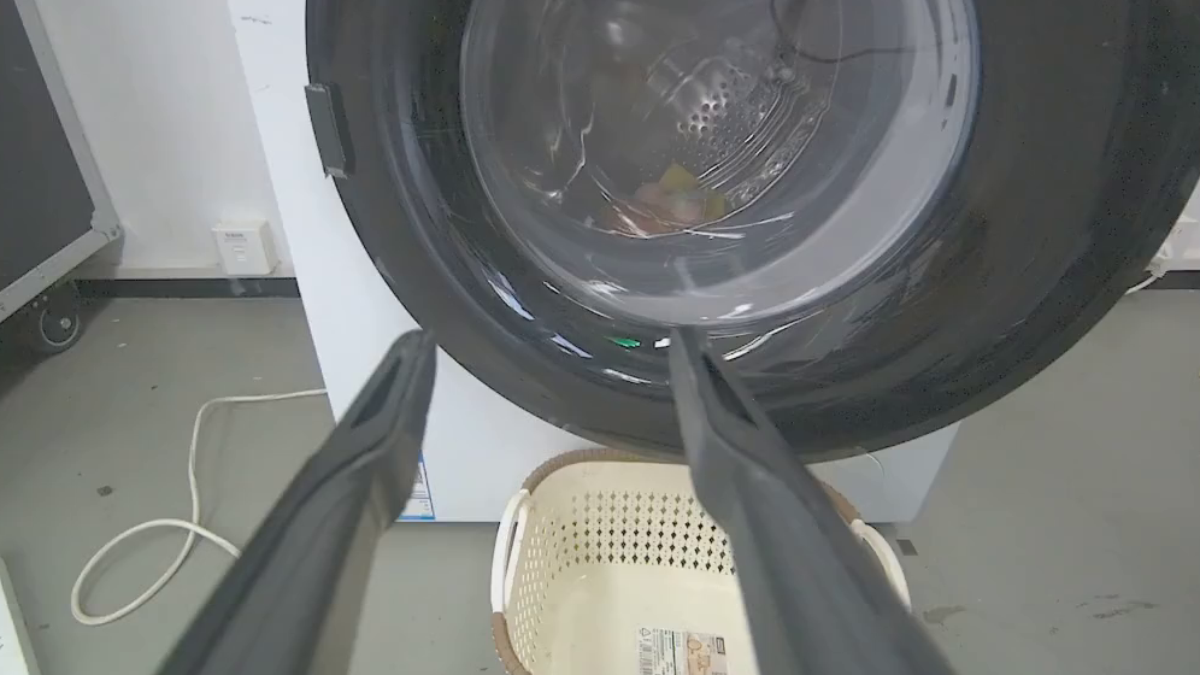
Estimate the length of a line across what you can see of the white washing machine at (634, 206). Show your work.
Physical span ≈ 60.2 cm
Endpoints: (280, 206), (1182, 206)
Apparent span = 1182 - 280 = 902 px
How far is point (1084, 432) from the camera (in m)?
0.772
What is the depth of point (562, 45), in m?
0.420
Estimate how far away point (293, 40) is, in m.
0.389
